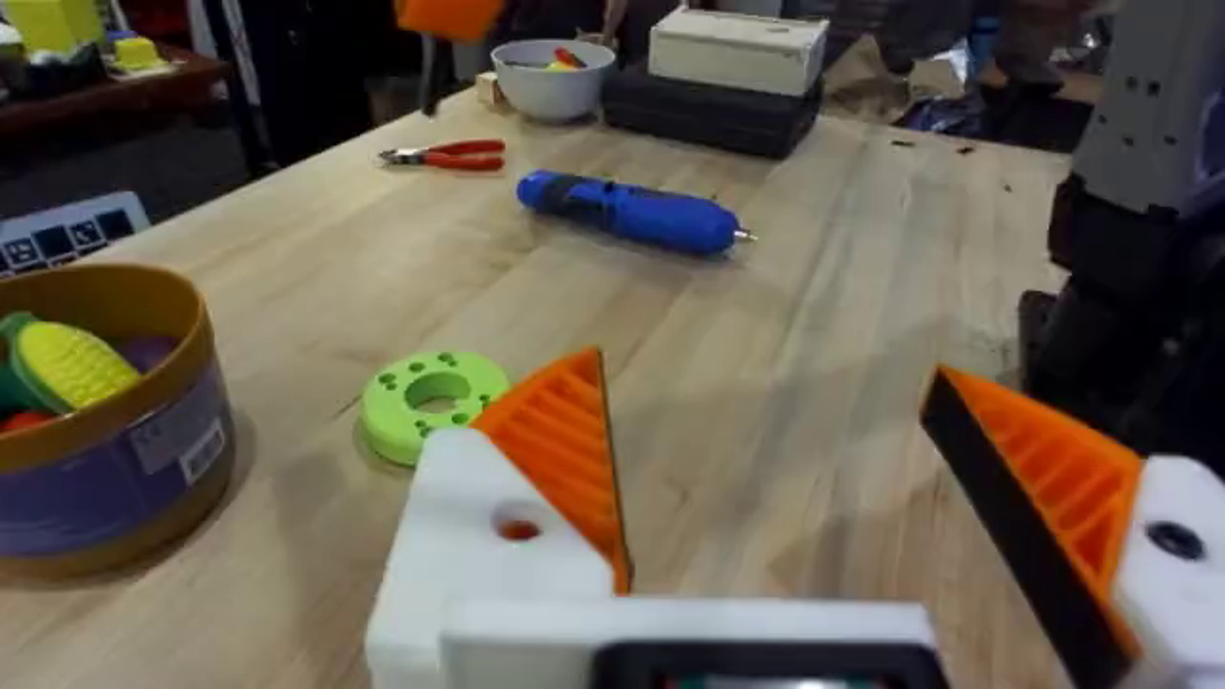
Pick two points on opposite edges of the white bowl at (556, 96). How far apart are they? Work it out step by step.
Real span ≈ 12.4 cm
Edge pixels: (498, 81), (601, 81)
Span in pixels = 601 - 498 = 103 px
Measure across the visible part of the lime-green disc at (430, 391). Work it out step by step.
Real span ≈ 8.5 cm
Edge pixels: (368, 441), (477, 356)
Span in pixels = √((477 - 368)² + (441 - 356)²) = 138 px
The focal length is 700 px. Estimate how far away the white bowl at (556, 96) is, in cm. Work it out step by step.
Depth = focal length × real span / span in pixels = 700 × 12.4 / 103 = 84.3 cm
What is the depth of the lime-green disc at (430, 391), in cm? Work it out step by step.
Depth = focal length × real span / span in pixels = 700 × 8.5 / 138 = 43.1 cm
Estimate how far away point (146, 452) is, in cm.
30.4
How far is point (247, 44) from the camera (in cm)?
241.3
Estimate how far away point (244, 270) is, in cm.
55.9
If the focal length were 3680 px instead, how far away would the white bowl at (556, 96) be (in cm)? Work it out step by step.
Depth = focal length × real span / span in pixels = 3680 × 12.4 / 103 = 443.0 cm
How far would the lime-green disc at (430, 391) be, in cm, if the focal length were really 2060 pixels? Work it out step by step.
Depth = focal length × real span / span in pixels = 2060 × 8.5 / 138 = 126.9 cm
